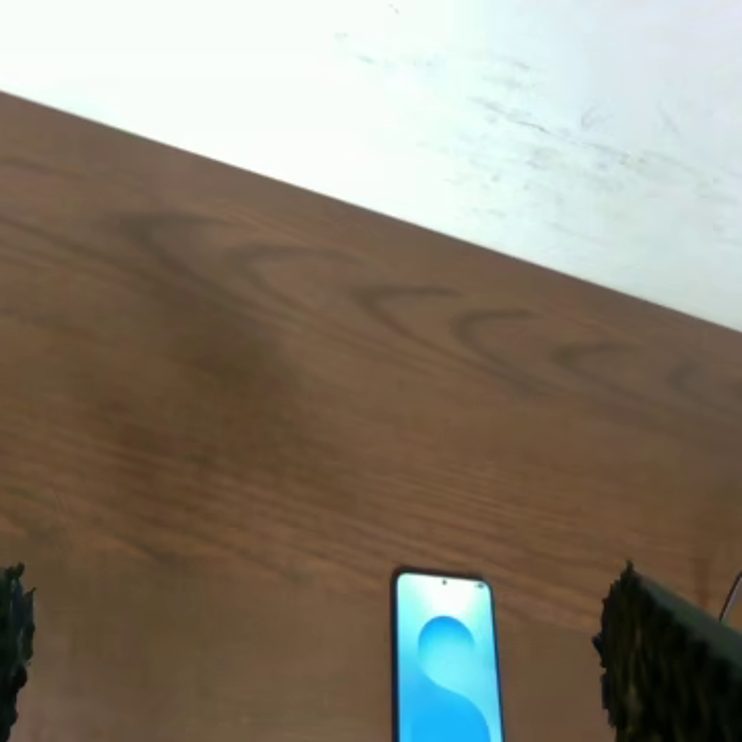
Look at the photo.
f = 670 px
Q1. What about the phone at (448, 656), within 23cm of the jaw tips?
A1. No.

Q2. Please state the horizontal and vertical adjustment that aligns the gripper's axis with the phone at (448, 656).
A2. Right: 8.3cm, then down: 29.2cm.

